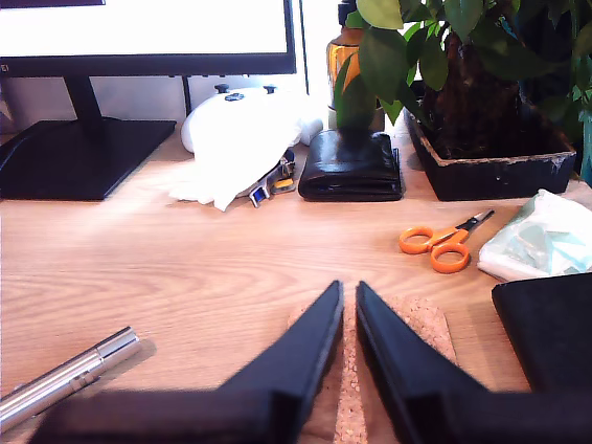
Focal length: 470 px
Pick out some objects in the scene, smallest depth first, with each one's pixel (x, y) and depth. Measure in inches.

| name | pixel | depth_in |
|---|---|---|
| silver metal pen | [28, 400] | 9.9 |
| orange scissors | [450, 239] | 14.5 |
| black leather wallet | [340, 165] | 17.4 |
| white plastic packet | [234, 145] | 17.9 |

